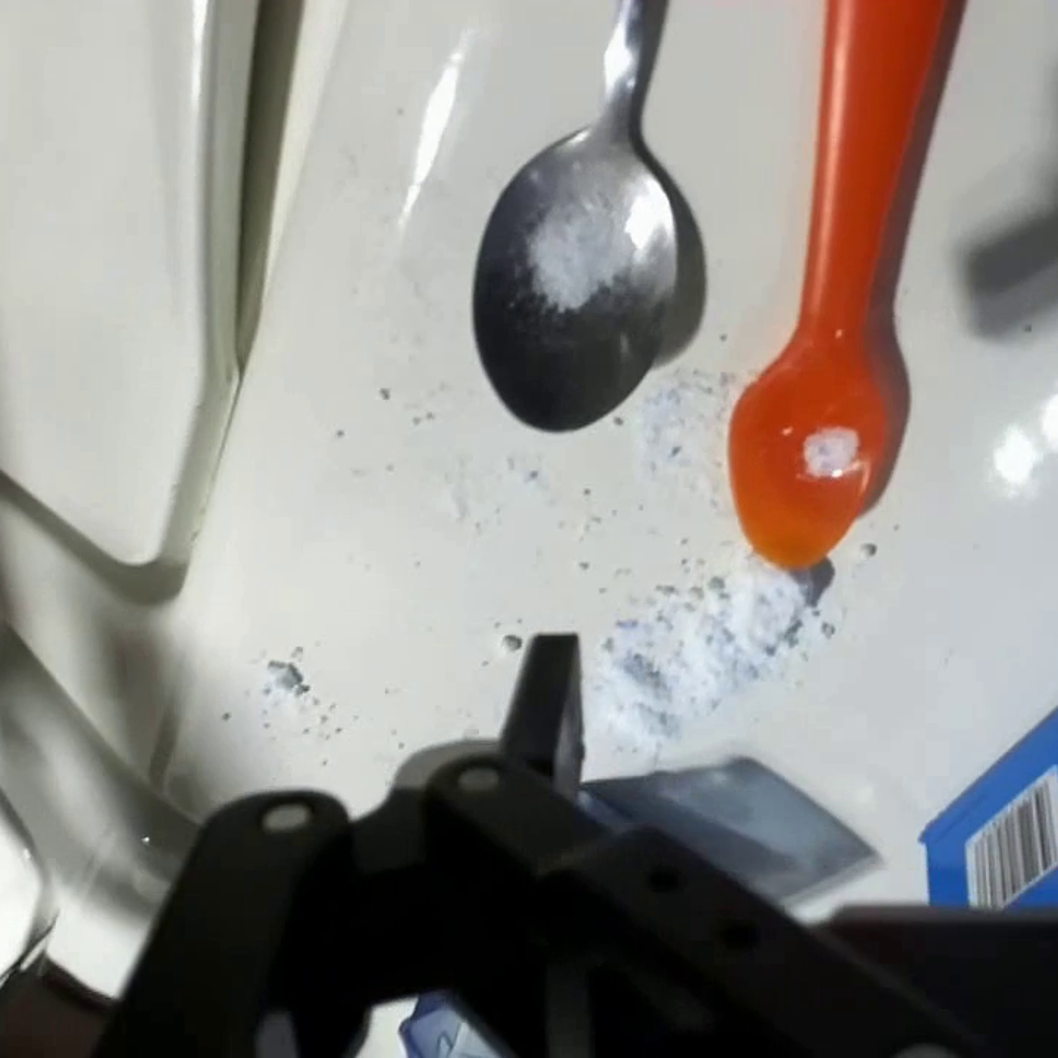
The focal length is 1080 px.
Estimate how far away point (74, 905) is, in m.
0.426
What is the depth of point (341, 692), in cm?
32.1
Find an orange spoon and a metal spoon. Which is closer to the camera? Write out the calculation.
Orange spoon: at (807, 445), depth: about 23.7 cm
Metal spoon: at (579, 254), depth: about 21.5 cm
Depths: 21.5 < 23.7
Closer: metal spoon
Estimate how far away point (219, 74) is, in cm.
23.2
